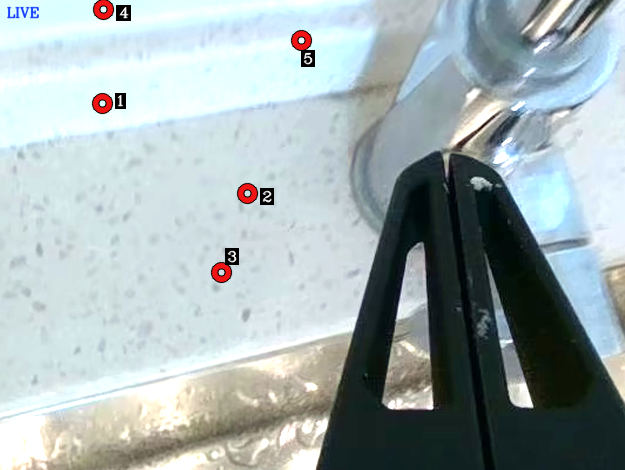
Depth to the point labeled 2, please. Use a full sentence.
The camera's distance to the point labeled 2 comes out to 0.295 metres.
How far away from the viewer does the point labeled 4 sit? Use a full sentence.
The camera is separated from the point labeled 4 by 0.265 metres.
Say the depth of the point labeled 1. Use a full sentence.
Relative to the camera, the point labeled 1 sits at a depth of 0.285 metres.
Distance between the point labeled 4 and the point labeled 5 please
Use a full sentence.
The actual distance between the point labeled 4 and the point labeled 5 is close to 0.068 metres.
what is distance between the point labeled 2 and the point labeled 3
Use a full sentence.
Between the point labeled 2 and the point labeled 3, the distance is 0.032 metres.
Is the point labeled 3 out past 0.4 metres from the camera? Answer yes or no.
No.
